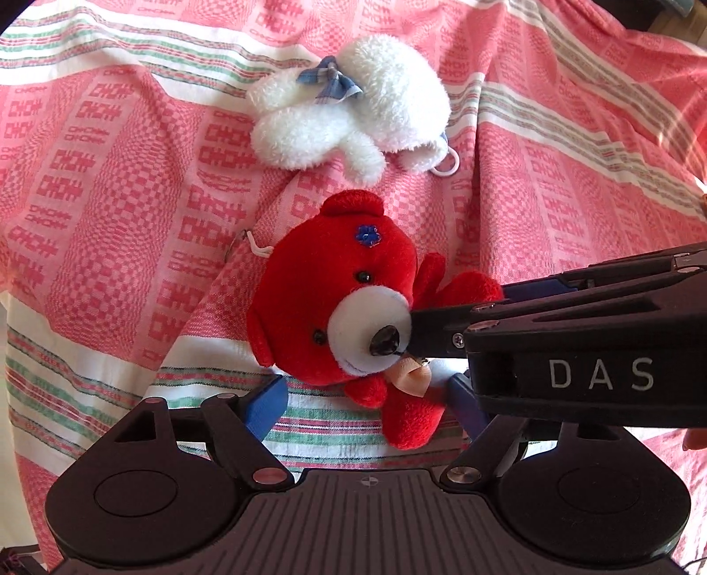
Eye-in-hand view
Q: Please report the distance between the lens and the cloth at 133,199. Report lengths in meters. Number only.
A: 0.141
Q: What distance separates the teddy bear at 349,310 from the camera, in meters? Number only.
A: 0.119
Q: Please tell me the depth of the plush rabbit at 354,111 as seen from the camera. Report lengths in meters. Number only.
A: 0.157
Q: What is the depth separation between the point at 213,354 and the point at 562,145, the farther of the two, in meters? Number only.
A: 0.111
Q: From this vantage point, how far off is the point at 469,65, in meters? Number only.
A: 0.260
Q: which is deeper the point at 582,241 or the point at 297,136
A: point at 582,241
Q: Depth order question: does the point at 503,36 come after the point at 286,151 going away from the camera? Answer yes or no.
A: yes
